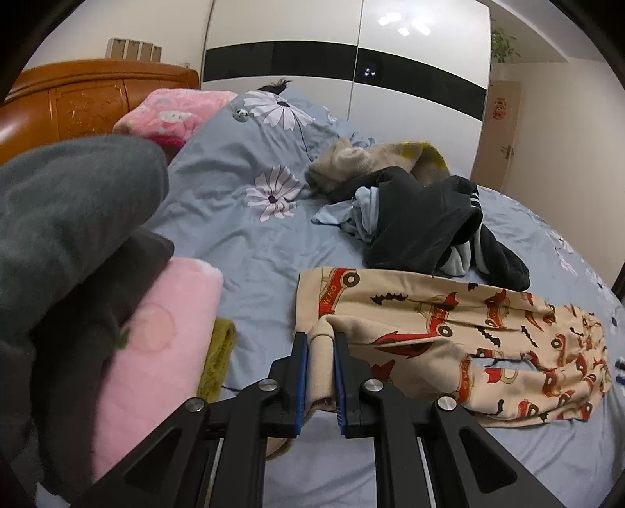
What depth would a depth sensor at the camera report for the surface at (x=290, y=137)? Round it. 50 cm
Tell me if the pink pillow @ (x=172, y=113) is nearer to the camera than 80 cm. Yes
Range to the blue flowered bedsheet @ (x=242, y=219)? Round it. 38 cm
